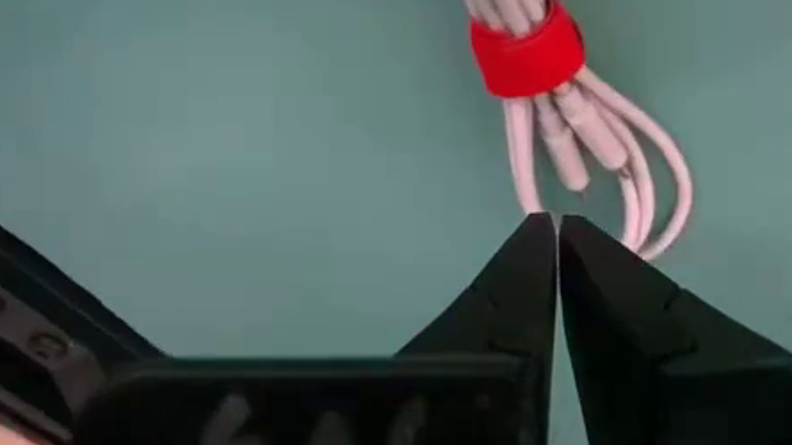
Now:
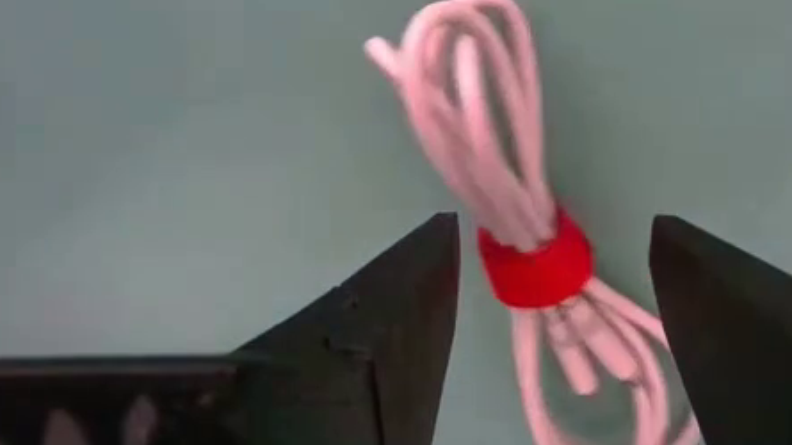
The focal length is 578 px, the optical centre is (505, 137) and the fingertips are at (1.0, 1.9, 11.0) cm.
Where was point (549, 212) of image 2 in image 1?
out of view
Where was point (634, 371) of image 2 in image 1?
[624, 161]
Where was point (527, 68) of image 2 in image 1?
out of view
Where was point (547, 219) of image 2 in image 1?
[538, 1]
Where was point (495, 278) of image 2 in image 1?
[486, 68]
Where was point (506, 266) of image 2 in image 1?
[498, 51]
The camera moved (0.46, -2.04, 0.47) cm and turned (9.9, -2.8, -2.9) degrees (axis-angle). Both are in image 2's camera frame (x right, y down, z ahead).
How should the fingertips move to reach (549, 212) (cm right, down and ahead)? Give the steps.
Match in image 1: out of view, so can't triangulate
Depth by eye ≈ 11.0 cm
Right of the camera = (x - centre x) · depth / focal length = (549 - 505) · 11.0 / 578 = 0.8 cm
Down from the camera = (y - centre y) · depth / focal length = (212 - 137) · 11.0 / 578 = 1.4 cm
From the fingertips = (right, down, depth) - fingertips = (0.8, 1.4, 11.0) - (1.0, 1.9, 11.0) = (-0.2, -0.5, 0.0) cm
Is that point where the fingertips would close? yes
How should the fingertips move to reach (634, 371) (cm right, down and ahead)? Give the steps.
Match in image 1: (624, 161)
Lens distortion: small
Corrected for the turn = (624, 161) rotated by (-9.9, 2.8, 2.9) degrees = (653, 271)
Shift in y = 271 - 371 = -100 px
Pixels from centre = 271 - 137 = 134 px
Depth = (focal length · move down - pixels from centre · move ahead) / shift = (578 · (-2.04) - 134 · 0.47) / (-100) = (-1179.12 - 62.98) / (-100) = -1242.1 / (-100) = 12.4 cm
Right of the camera = (x - centre x) · depth / focal length = (634 - 505) · 12.4 / 578 = 2.8 cm
Down from the camera = (y - centre y) · depth / focal length = (371 - 137) · 12.4 / 578 = 5.0 cm
From the fingertips = (right, down, depth) - fingertips = (2.8, 5.0, 12.4) - (1.0, 1.9, 11.0) = (1.8, 3.1, 1.4) cm
Is that point where the fingertips would close? no
